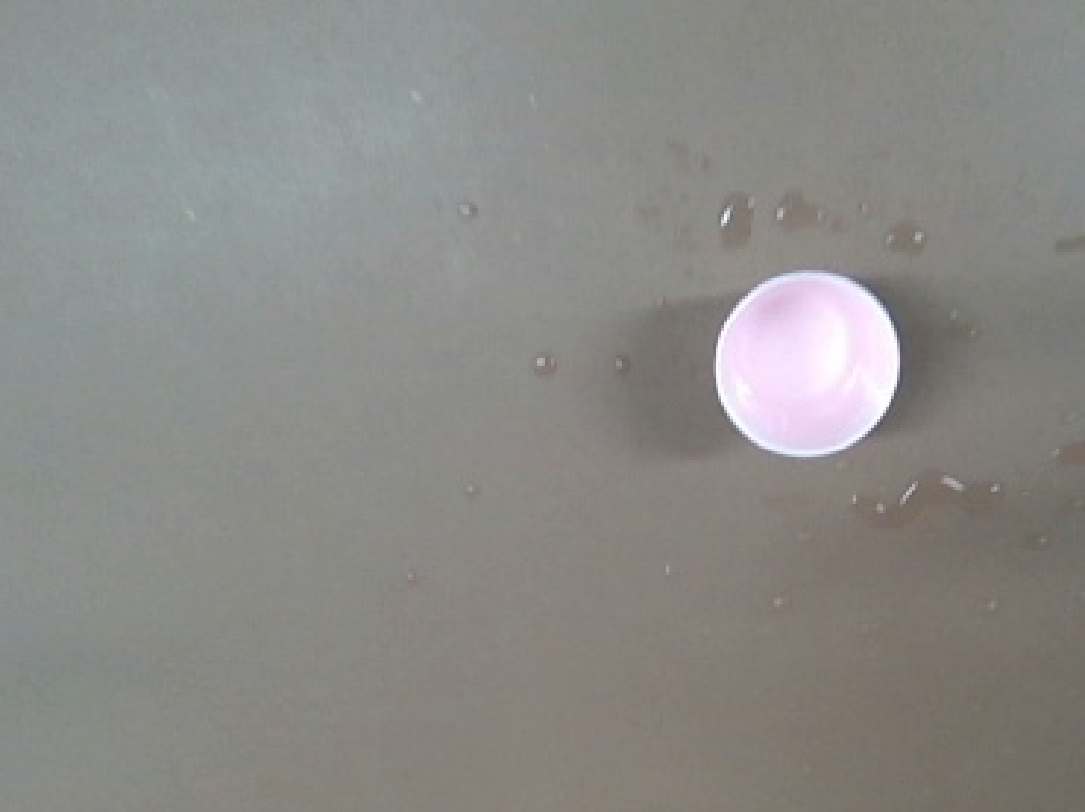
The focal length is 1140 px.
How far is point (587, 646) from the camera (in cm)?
60.6
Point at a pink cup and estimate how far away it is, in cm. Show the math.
Location: (810, 344)
Edge pixels: (807, 271), (807, 455)
Apparent span = 455 − 271 = 184 px
Physical span ≈ 7.7 cm
Depth = focal length × physical span ÷ apparent span = 1140 × 7.7 ÷ 184 = 47.7 cm
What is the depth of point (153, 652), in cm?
60.8
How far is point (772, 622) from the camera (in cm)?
60.2
